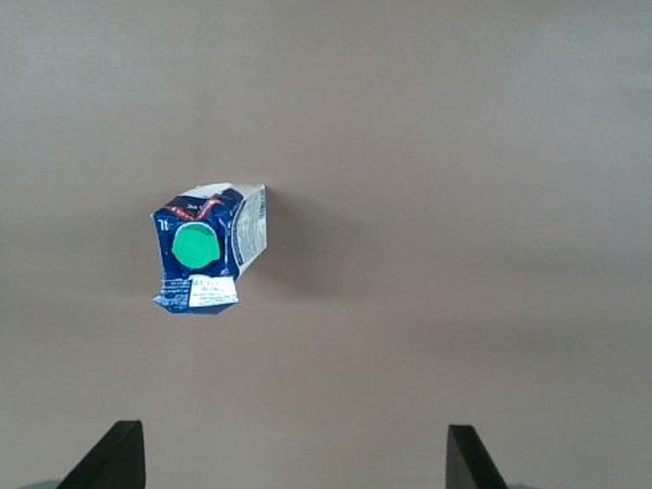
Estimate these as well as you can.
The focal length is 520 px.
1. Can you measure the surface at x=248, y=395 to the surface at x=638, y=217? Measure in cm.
48.9 centimeters
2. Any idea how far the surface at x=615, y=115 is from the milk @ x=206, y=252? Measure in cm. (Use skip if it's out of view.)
45.0 centimeters
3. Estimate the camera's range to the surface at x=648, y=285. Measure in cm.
57.9 centimeters
